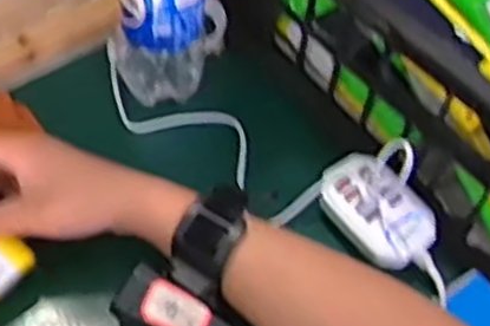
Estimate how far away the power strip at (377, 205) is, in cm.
51.6
